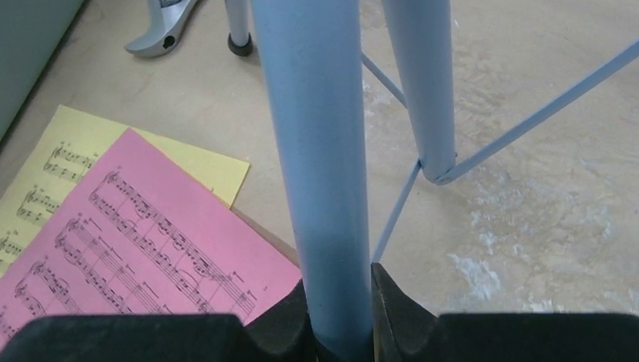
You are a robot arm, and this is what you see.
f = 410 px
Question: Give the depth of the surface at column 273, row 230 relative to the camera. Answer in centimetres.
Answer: Approximately 28.3 centimeters.

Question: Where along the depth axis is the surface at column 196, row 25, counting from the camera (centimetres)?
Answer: Somewhere near 37.4 centimeters.

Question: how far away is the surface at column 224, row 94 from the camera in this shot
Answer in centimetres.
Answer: About 33.7 centimeters.

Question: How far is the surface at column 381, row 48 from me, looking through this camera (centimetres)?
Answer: Its depth is about 30.6 centimeters.

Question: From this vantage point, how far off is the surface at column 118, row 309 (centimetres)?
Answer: I'd say 29.7 centimeters.

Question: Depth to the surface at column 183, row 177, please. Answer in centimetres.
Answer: It's roughly 31.8 centimeters from the lens.

